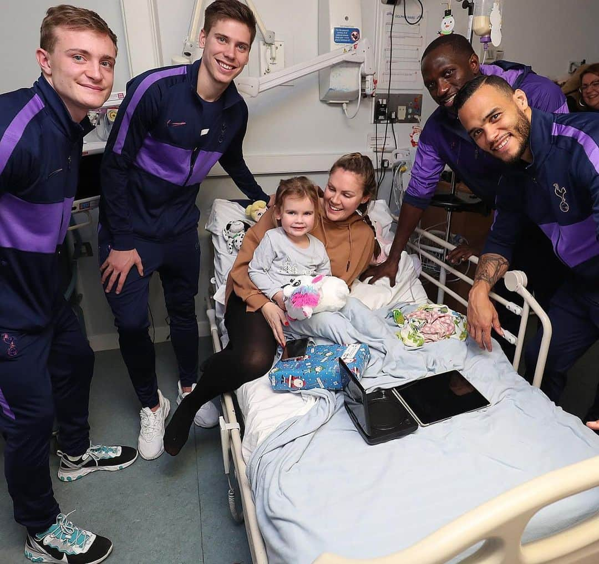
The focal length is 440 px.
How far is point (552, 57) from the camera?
127 inches

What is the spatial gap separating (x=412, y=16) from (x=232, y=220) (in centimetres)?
173

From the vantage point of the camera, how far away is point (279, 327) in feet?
5.60

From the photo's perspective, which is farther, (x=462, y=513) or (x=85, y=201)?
(x=85, y=201)

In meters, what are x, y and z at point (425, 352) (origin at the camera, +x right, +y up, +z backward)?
(0.47, -0.27, -1.66)

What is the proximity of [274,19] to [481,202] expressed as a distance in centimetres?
156

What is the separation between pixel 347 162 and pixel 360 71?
1049 mm

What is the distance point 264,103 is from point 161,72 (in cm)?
97

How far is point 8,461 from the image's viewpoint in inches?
56.4

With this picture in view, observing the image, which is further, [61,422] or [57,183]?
[61,422]

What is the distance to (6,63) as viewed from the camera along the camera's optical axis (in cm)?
229

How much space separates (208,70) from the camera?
5.84 feet

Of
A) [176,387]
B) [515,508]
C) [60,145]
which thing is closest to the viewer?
[515,508]

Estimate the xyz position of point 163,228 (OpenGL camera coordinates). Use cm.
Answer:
(-61, 24, -197)

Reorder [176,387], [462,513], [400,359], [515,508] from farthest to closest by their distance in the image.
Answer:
[176,387]
[400,359]
[462,513]
[515,508]

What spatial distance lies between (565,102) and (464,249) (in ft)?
2.37

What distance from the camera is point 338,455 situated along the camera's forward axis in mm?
1240

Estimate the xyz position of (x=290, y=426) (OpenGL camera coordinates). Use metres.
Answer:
(-0.03, -0.44, -1.34)

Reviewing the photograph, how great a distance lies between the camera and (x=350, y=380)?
1.38 metres

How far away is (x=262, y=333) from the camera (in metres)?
1.73

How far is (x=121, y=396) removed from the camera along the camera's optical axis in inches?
98.4

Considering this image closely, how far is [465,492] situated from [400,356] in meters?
0.61

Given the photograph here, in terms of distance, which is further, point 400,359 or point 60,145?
point 400,359
